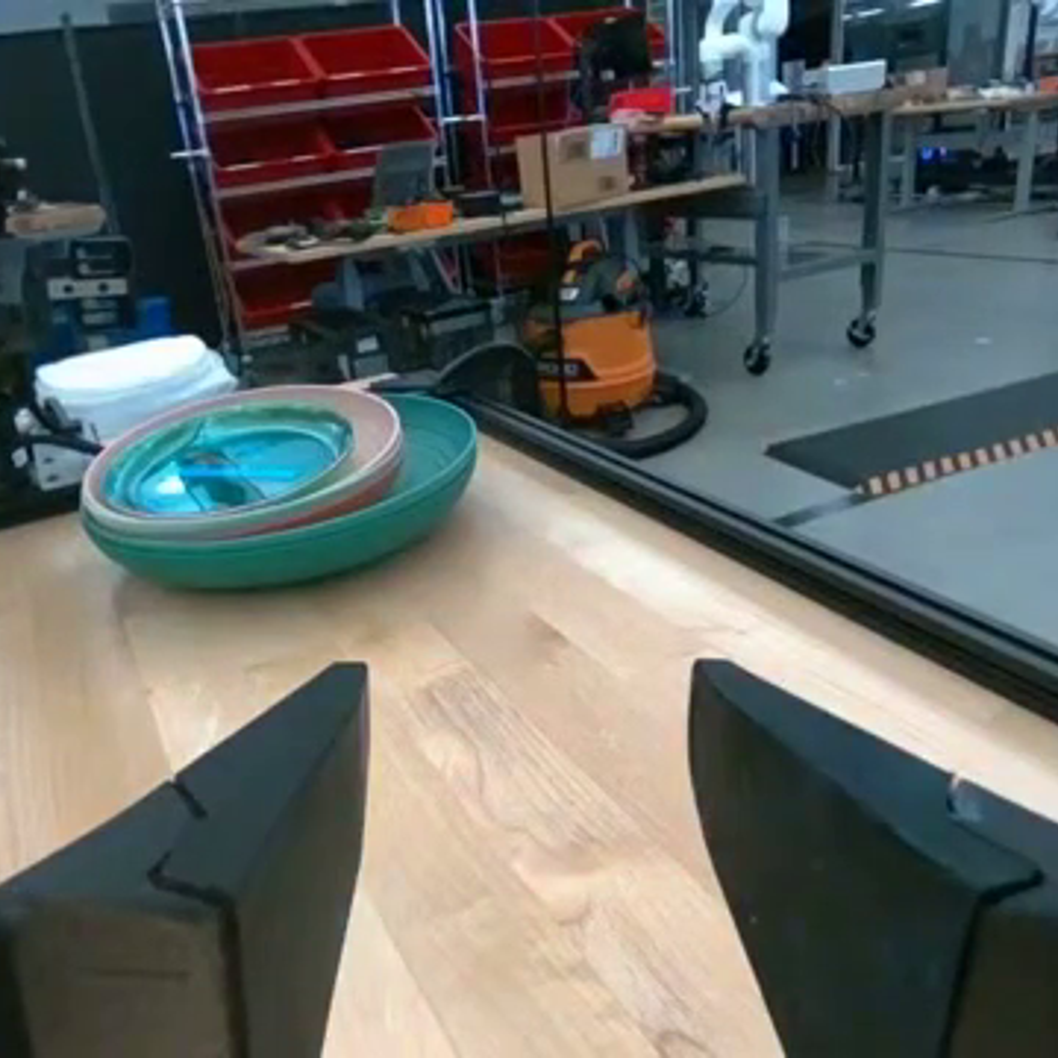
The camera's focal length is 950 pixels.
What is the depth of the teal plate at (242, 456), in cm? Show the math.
Actual size ≈ 15.0 cm
Edges: (107, 480), (350, 440)
Size in the image = √((350 − 107)² + (480 − 440)²) = 246 px
Depth = focal length × actual size ÷ size in the image = 950 × 15.0 ÷ 246 = 57.9 cm
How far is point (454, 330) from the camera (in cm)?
316.5
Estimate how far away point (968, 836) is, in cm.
6.5
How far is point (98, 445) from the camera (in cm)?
74.0
